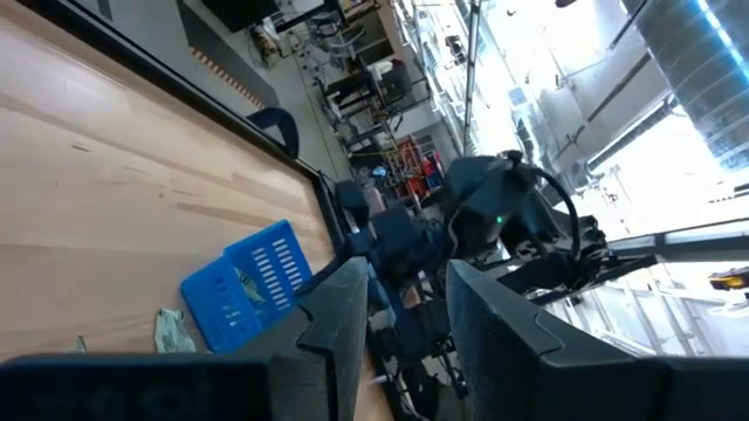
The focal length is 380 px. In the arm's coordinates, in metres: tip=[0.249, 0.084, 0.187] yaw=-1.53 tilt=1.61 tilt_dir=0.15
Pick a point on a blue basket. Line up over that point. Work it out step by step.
Blue basket: pixel (238, 292)
Going straight down, the gripper lands: left of the picture
Offset right in the picture ~ 0.030 m
Offset up in the picture ~ 0.169 m
Picture right, in the arm's axes = (cos(yaw), sin(yaw)) = (cos(-1.53), sin(-1.53)) = (0.041, -0.999)
Picture up, in the arm's axes = (-sin(yaw), cos(yaw)) = (0.999, 0.041)
Move = offset right * picture right + offset up * picture up = 0.030 * (0.041, -0.999) + 0.169 * (0.999, 0.041) = (0.170, -0.023) m
Goal = tip + move = (0.249, 0.084) + (0.170, -0.023) = (0.419, 0.061) m
Distance to move = sqrt(0.170**2 + (-0.023)**2) = 0.172 m
Lined up before moving (within 0.02 m)? 0.172 >= 0.02, so no
